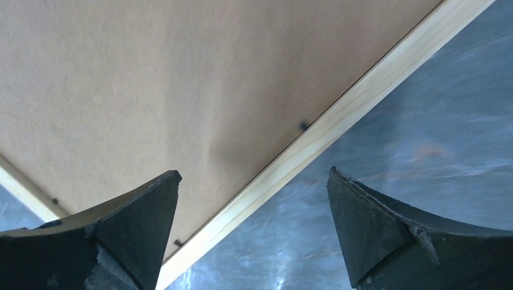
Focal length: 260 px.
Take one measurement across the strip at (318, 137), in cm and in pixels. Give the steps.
True span ≈ 1.7 cm
Edge pixels: (309, 127), (327, 147)
Span in pixels = √((327 − 309)² + (147 − 127)²) = 27 px
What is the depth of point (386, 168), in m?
0.17
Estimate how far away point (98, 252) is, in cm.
7.4
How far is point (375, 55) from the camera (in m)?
0.15
